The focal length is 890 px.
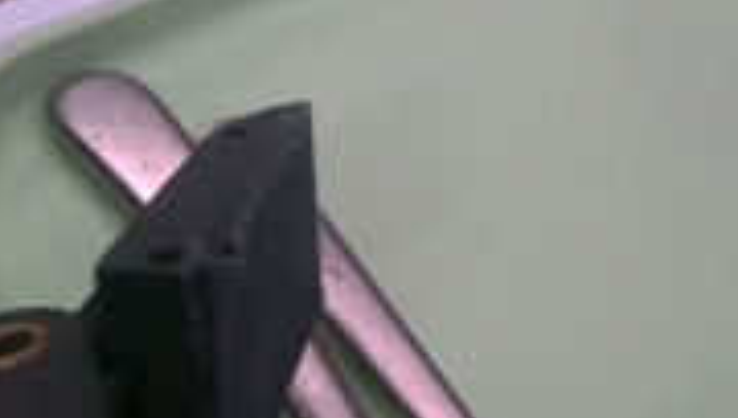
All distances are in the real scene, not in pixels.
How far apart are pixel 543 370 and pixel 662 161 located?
6.7cm

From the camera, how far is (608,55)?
8.55 inches

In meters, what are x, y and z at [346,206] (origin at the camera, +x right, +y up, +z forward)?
(-0.004, 0.001, 0.173)

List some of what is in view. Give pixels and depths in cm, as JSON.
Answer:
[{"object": "fork handles", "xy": [416, 379], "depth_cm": 15.6}]

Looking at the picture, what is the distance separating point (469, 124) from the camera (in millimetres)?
192

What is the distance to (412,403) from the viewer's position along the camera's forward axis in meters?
0.154

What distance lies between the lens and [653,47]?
0.737 ft

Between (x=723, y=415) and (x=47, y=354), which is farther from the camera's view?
(x=723, y=415)

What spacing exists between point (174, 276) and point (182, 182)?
0.018 metres

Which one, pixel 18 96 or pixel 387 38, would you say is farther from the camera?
pixel 387 38

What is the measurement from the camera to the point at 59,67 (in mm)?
160

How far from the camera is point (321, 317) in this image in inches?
6.30

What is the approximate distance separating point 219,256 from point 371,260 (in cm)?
9.4

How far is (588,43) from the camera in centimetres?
21.7

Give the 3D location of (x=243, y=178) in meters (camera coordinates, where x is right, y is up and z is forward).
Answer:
(-0.012, 0.003, 0.088)

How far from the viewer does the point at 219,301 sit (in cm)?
7.5

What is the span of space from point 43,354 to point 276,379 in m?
0.024

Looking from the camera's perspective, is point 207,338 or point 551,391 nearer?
point 207,338
